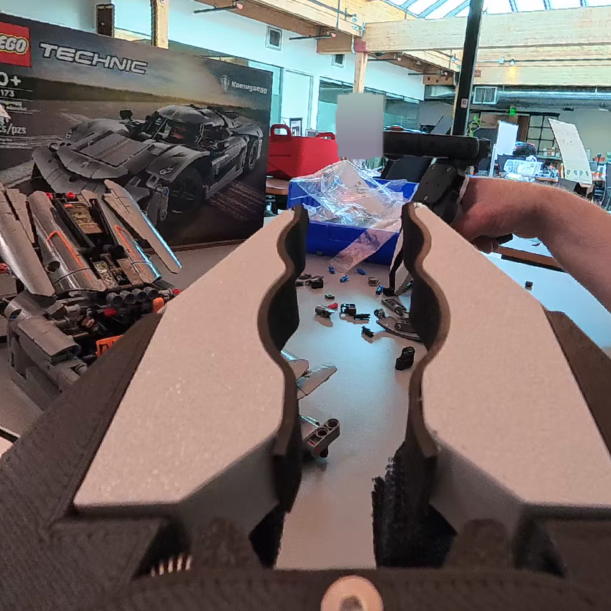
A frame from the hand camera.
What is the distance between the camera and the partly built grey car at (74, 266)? 34.5 centimetres
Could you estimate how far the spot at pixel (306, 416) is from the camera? 31.8 centimetres
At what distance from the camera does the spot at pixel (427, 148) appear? 50.8 centimetres
